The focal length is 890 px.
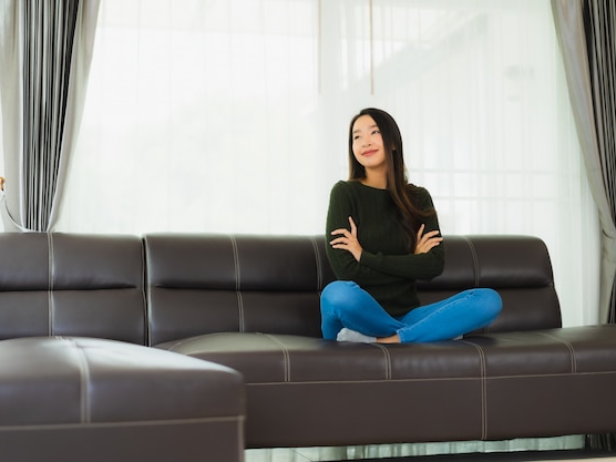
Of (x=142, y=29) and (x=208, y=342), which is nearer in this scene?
(x=208, y=342)

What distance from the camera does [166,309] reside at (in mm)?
3329

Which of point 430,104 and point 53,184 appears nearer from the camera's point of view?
point 53,184

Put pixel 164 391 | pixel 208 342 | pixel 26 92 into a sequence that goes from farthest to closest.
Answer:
1. pixel 26 92
2. pixel 208 342
3. pixel 164 391

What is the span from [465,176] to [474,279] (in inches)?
32.0

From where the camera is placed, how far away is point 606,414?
304 cm

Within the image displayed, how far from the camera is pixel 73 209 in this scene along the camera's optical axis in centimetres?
387

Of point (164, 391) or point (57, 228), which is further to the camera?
point (57, 228)

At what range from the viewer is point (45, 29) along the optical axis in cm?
370

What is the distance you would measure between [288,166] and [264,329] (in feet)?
3.35

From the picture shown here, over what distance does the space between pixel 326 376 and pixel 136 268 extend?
999 millimetres

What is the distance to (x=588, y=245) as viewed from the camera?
4.58m

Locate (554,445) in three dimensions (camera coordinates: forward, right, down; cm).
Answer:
(333, 92, 80)

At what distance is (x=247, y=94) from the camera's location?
413cm

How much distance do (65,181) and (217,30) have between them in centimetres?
100

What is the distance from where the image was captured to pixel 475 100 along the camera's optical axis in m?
4.45

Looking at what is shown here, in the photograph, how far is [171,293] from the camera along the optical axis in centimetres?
339

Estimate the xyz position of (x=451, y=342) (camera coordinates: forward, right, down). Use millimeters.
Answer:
(3058, 493, 385)

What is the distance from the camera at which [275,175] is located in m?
4.15

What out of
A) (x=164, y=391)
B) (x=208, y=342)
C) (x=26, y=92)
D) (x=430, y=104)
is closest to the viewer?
(x=164, y=391)

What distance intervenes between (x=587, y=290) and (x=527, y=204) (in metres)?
0.55

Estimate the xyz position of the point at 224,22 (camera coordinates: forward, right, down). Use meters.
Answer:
(4.11, -0.39, -0.96)

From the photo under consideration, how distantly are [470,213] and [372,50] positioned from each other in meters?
0.94
